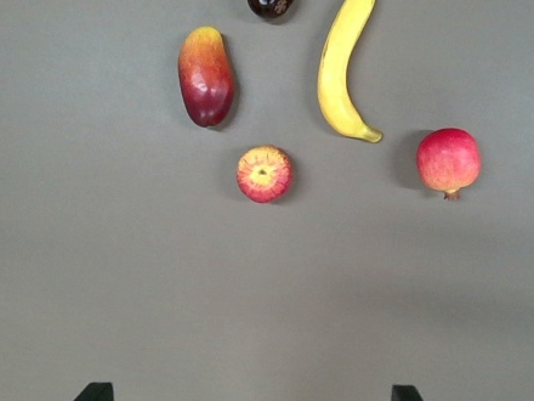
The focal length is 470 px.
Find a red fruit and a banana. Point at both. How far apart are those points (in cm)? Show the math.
Red fruit: pixel (449, 156), depth ≈ 55.0 cm
Banana: pixel (339, 109), depth ≈ 58.6 cm
Difference across the image ≈ 14.0 cm
Depth difference = 58.6 − 55.0 = 3.6 cm
Distance = √(difference across the image² + depth difference²) = √(14.0² + 3.6²) = 14.5 cm
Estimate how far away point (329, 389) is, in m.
0.695
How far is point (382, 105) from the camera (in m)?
0.615
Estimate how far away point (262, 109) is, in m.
0.629
